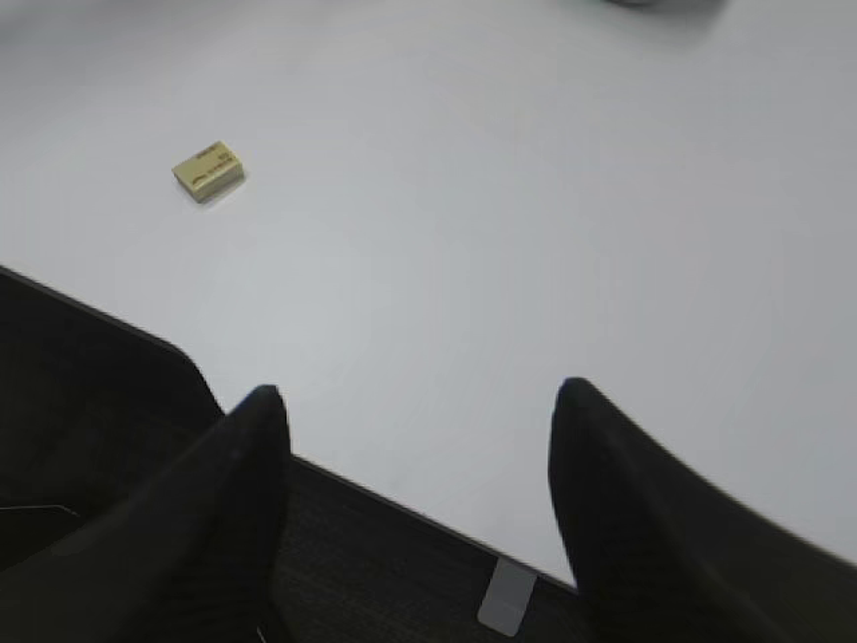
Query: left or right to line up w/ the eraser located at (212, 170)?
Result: Left
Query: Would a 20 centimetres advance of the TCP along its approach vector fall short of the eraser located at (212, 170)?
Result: Yes
